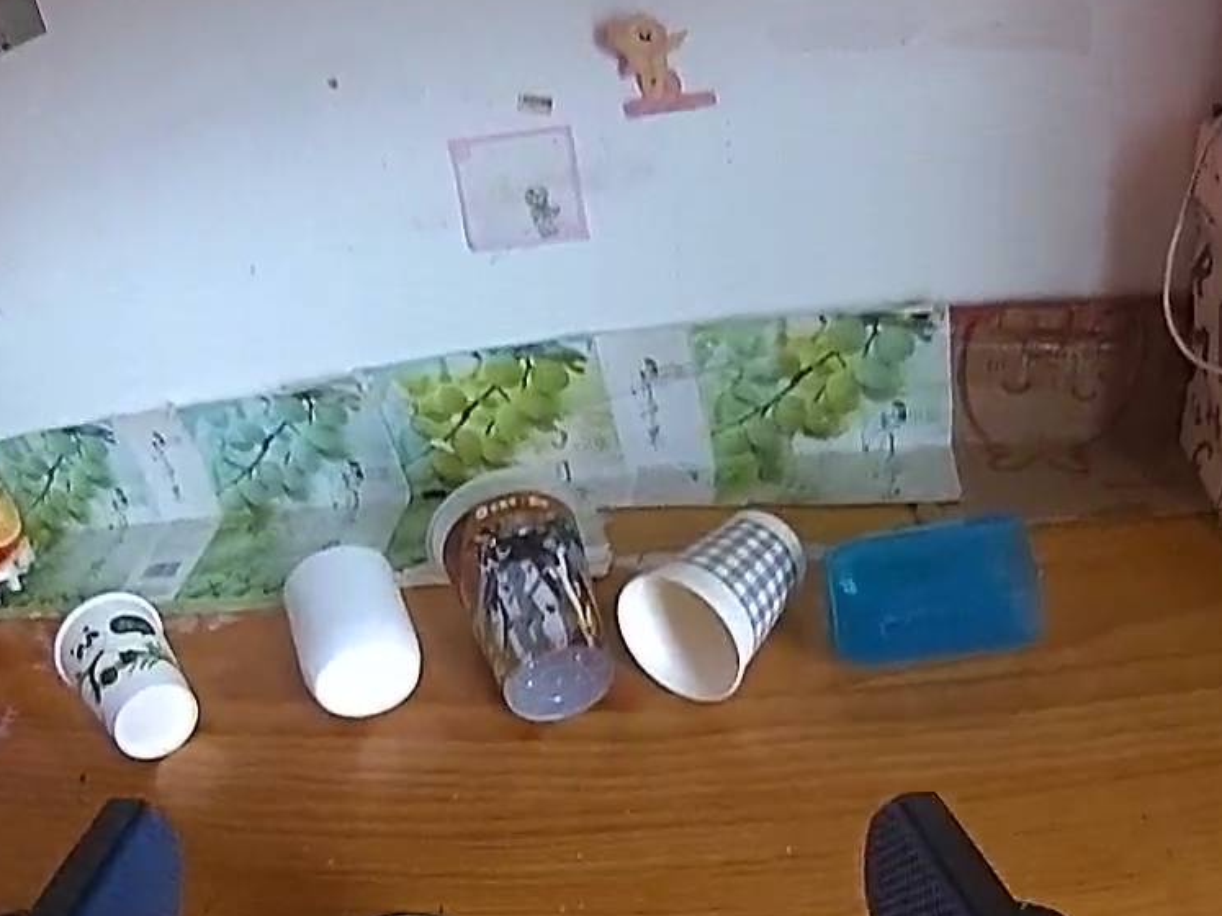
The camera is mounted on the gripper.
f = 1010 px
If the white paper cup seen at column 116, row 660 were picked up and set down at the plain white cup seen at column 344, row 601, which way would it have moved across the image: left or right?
right
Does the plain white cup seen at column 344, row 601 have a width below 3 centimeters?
no
